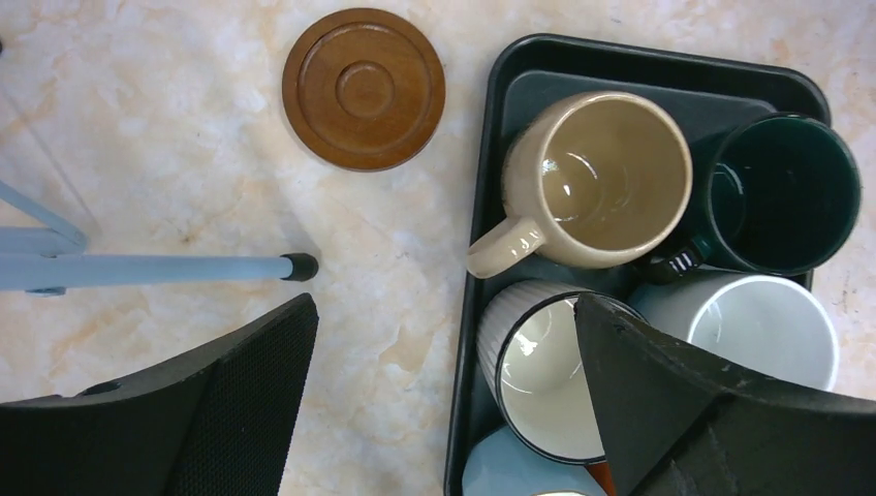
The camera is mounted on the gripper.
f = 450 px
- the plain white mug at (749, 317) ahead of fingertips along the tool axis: 66 millimeters.
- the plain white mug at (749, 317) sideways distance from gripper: Right 193 millimeters.
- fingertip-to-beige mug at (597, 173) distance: 195 millimeters.
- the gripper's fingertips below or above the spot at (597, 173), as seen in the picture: Below.
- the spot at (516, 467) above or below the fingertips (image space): Below.
